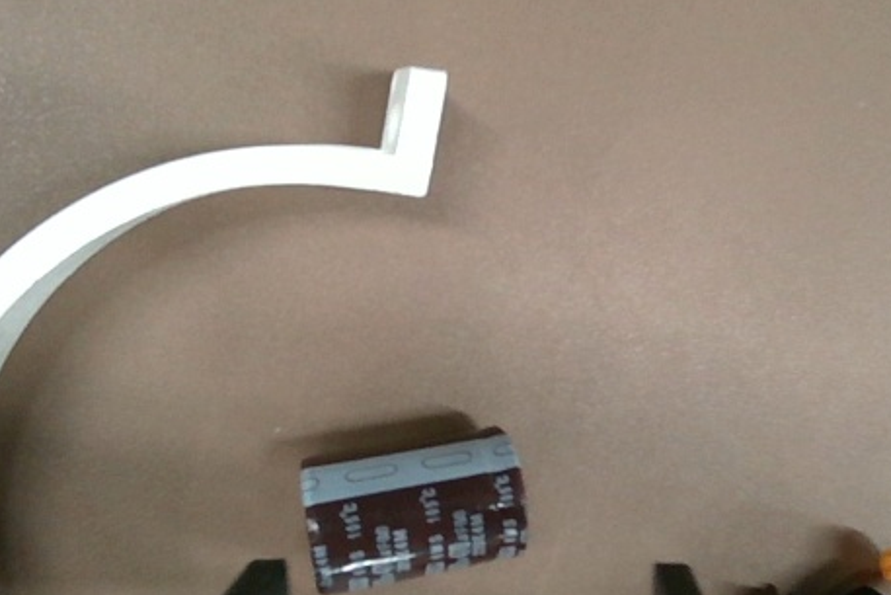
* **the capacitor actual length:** 0.045 m
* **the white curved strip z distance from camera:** 0.133 m
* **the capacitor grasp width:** 0.025 m
